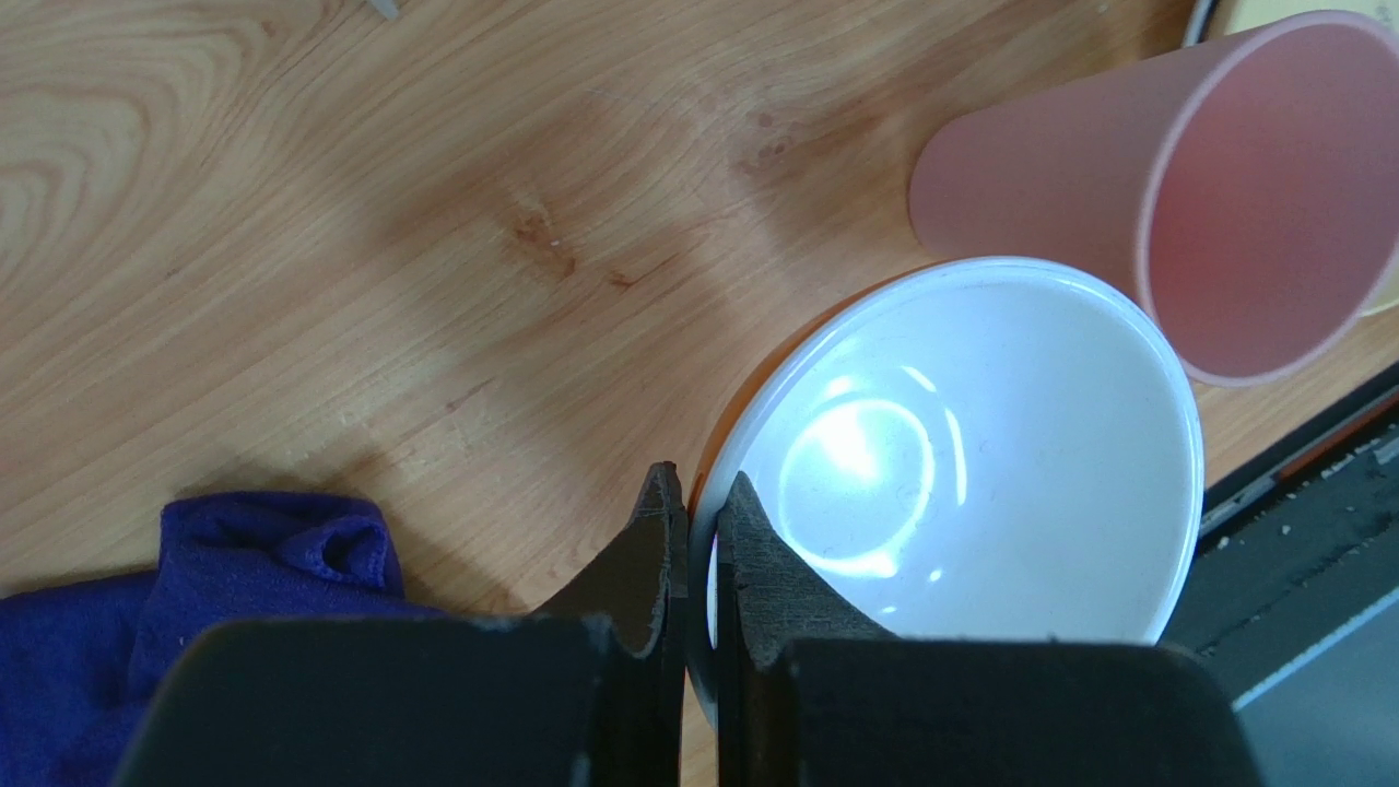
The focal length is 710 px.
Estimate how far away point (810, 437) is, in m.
0.170
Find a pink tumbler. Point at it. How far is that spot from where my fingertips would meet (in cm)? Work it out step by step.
Where the fingertips would meet: pixel (706, 491), depth: about 14.9 cm
Pink tumbler: pixel (1187, 173), depth: about 22.8 cm
Forward = object depth - fingertip depth = 22.8 - 14.9 = 7.9 cm
Right of the fingertips: about 15.6 cm
Down from the fingertips: about -9.3 cm
Straight-line distance = sqrt(forward^2 + right^2 + down^2) = sqrt(7.9^2 + 15.6^2 + (-9.3)^2) = 19.8 cm
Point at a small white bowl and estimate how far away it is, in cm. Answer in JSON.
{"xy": [964, 444], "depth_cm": 17.4}
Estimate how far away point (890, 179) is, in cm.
27.7
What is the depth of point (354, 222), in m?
0.233
